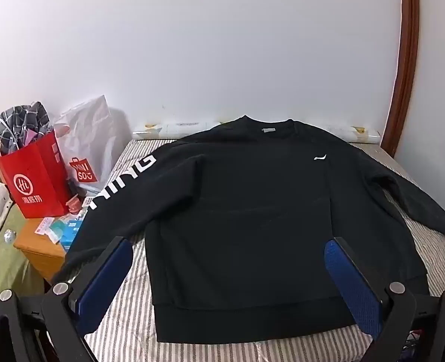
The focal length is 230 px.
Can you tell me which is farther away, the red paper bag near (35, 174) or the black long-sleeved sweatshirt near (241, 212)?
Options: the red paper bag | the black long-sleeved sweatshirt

the red paper bag

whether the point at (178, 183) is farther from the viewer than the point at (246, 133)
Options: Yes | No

No

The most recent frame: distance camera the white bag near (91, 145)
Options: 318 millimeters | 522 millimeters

522 millimeters

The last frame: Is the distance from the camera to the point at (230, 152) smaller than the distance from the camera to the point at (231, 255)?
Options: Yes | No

No

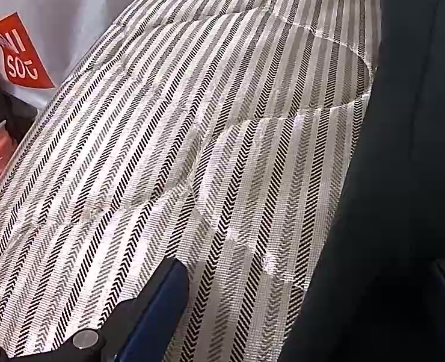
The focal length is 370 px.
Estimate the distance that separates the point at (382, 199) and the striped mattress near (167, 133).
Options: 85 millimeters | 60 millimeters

85 millimeters

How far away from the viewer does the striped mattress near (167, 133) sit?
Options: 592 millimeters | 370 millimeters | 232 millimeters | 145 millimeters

145 millimeters

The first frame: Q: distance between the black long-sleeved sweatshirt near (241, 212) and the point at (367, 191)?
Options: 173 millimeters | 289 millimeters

289 millimeters

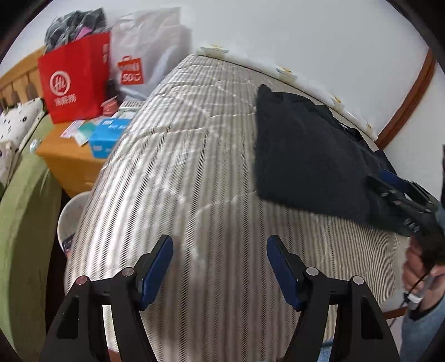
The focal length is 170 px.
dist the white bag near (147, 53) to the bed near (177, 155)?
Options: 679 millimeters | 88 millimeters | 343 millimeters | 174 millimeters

343 millimeters

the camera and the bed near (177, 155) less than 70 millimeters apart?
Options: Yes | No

No

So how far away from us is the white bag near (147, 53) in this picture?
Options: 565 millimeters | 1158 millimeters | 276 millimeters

276 millimeters

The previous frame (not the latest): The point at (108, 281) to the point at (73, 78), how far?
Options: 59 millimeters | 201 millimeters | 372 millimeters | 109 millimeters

109 millimeters

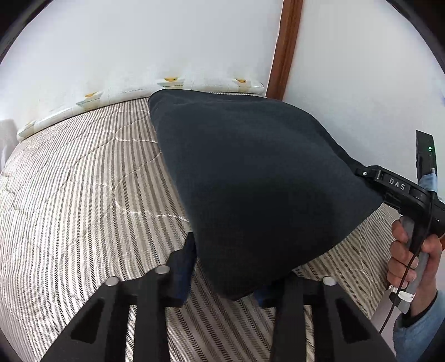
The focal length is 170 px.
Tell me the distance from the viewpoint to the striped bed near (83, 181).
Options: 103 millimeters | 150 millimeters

150 millimeters

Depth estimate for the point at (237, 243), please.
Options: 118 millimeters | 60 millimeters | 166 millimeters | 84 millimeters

84 millimeters

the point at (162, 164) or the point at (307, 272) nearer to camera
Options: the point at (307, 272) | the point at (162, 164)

the point at (307, 272)

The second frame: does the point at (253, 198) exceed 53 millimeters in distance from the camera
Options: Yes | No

Yes

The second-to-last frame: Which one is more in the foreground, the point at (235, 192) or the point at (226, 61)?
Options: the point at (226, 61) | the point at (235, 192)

the point at (235, 192)

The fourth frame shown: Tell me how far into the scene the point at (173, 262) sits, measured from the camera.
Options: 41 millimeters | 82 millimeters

82 millimeters

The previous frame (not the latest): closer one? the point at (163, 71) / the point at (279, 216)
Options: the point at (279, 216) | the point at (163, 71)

the point at (279, 216)

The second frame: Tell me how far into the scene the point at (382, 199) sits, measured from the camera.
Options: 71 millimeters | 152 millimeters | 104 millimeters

104 millimeters

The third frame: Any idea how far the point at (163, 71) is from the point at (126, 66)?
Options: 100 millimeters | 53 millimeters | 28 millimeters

100 millimeters

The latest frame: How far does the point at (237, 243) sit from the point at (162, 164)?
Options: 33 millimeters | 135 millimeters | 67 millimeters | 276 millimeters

135 millimeters

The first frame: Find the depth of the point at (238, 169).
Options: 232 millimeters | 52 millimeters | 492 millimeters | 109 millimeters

492 millimeters

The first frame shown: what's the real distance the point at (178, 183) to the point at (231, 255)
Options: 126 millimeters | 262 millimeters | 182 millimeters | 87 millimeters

182 millimeters

